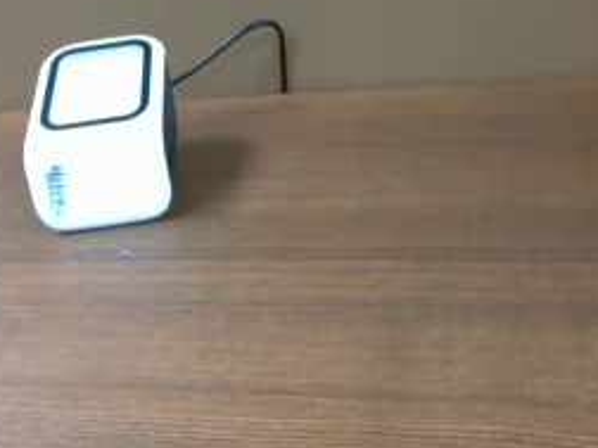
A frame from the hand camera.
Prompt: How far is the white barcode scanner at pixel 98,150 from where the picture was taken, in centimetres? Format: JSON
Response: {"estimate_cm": 47.5}

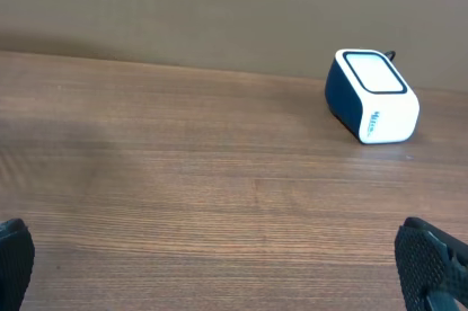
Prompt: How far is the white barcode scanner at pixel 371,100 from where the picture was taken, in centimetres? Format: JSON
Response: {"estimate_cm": 45.8}

